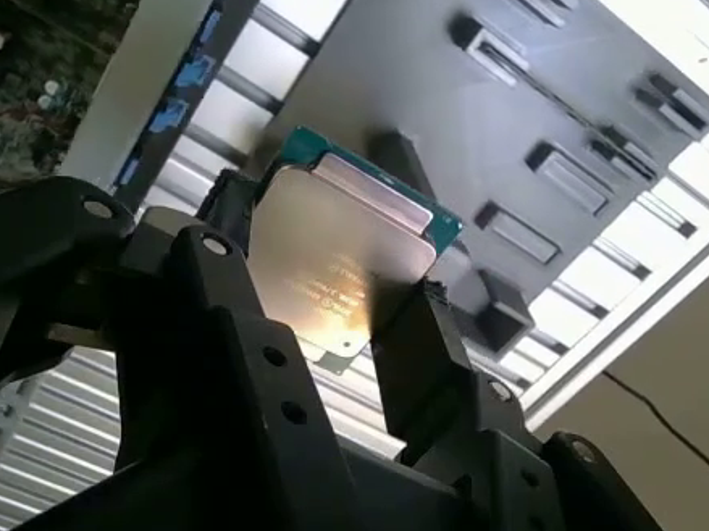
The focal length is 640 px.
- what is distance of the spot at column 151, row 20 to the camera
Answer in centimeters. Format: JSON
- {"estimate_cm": 18.5}
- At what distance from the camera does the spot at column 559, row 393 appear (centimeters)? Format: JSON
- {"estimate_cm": 50.8}
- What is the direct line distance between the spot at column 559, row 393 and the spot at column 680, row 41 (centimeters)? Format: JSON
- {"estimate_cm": 26.3}
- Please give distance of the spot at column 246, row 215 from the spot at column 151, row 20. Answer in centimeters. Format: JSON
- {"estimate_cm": 9.1}
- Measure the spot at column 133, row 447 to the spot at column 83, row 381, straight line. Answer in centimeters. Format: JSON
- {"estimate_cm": 41.6}
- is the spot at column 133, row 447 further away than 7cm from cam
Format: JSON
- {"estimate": true}
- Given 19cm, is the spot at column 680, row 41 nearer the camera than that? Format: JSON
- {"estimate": false}
